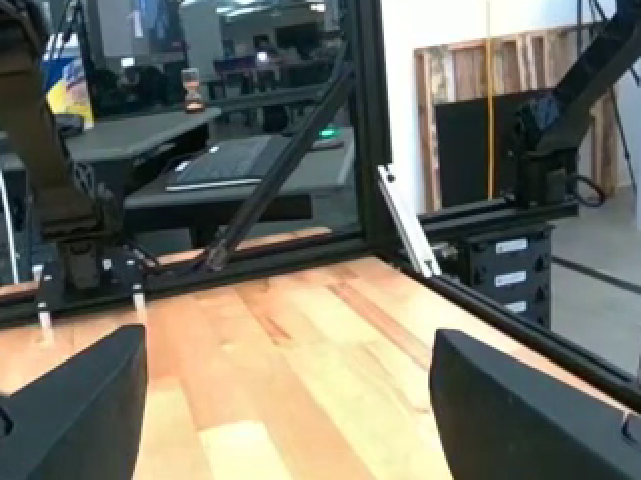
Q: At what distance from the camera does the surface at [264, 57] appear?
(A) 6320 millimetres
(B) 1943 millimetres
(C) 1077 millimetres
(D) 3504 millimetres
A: (D) 3504 millimetres
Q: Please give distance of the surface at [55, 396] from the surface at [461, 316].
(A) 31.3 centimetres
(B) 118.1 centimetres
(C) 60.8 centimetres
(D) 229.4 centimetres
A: (C) 60.8 centimetres
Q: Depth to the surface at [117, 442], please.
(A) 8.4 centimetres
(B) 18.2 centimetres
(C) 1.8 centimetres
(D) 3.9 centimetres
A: (A) 8.4 centimetres
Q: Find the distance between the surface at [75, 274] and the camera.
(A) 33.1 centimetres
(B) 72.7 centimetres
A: (B) 72.7 centimetres
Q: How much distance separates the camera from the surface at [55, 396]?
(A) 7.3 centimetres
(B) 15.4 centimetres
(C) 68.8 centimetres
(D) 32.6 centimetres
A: (A) 7.3 centimetres
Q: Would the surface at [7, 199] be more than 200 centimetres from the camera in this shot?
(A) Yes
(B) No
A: (B) No
